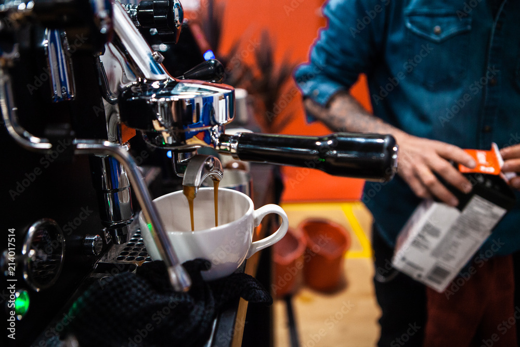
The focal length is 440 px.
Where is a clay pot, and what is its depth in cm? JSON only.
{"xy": [324, 253], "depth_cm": 111.9}
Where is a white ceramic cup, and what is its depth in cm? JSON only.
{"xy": [209, 235], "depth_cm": 33.3}
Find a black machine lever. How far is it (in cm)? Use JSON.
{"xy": [322, 153], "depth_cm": 30.4}
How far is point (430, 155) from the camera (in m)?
0.540
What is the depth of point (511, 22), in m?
0.569
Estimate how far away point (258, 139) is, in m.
0.323
